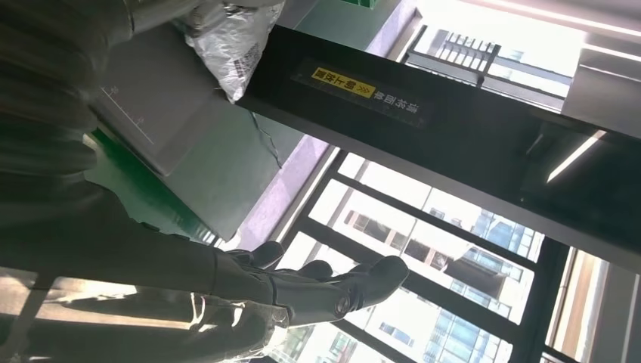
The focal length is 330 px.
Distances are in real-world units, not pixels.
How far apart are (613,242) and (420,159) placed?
0.21 meters

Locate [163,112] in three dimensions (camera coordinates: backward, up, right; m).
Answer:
(-0.409, 0.093, -0.197)

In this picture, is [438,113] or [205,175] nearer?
[438,113]

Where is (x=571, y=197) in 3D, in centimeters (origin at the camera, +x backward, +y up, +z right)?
(-34.7, -1.3, 27.2)

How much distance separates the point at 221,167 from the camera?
2.036 ft

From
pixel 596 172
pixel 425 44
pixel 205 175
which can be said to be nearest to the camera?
pixel 596 172

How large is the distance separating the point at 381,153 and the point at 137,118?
0.29 m

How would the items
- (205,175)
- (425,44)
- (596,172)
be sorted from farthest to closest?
(425,44)
(205,175)
(596,172)

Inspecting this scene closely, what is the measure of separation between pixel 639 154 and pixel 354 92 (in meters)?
0.33

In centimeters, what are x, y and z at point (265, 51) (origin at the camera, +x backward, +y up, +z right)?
(-49.3, 20.4, -8.1)

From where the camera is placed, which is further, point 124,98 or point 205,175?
point 205,175

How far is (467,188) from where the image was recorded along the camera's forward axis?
1.224 ft

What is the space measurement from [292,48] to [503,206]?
35.9 centimetres

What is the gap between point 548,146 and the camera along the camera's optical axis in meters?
0.37

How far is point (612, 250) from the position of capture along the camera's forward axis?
332mm

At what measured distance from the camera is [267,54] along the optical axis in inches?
19.28

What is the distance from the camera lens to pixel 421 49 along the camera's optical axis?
3170 millimetres

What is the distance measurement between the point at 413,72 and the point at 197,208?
436mm

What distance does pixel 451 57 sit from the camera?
3158 mm

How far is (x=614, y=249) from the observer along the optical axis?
1.083 ft

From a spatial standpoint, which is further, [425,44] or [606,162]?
[425,44]

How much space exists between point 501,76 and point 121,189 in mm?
3400

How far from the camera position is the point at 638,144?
35.8 cm
